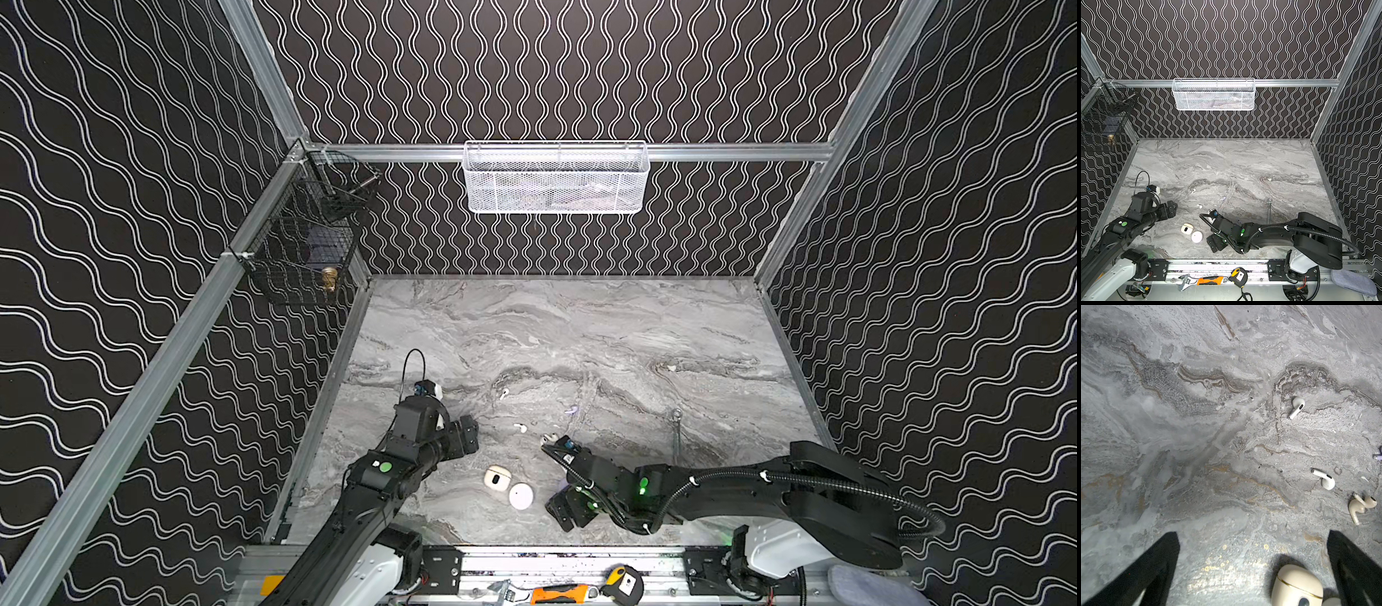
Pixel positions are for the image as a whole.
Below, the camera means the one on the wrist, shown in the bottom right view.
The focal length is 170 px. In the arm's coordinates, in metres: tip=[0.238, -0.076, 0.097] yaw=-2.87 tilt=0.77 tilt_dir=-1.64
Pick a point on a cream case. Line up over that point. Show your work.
Cream case: pixel (1296, 586)
Spot straight below the gripper: (1226, 519)
Gap right in the picture ≈ 0.069 m
Gap up in the picture ≈ -0.059 m
Picture right, in the arm's axes = (cos(yaw), sin(yaw)) = (cos(-2.87), sin(-2.87)) = (-0.963, -0.268)
Picture up, in the arm's axes = (-sin(yaw), cos(yaw)) = (0.268, -0.963)
Move = gap right × picture right + gap up × picture up = 0.069 × (-0.963, -0.268) + (-0.059) × (0.268, -0.963) = (-0.082, 0.038) m
Target = tip + move = (0.238, -0.076) + (-0.082, 0.038) = (0.156, -0.038) m
Distance to move = √((-0.082)² + 0.038²) = 0.090 m
Lined up before the move (within 0.02 m)? 0.090 ≥ 0.02, so no
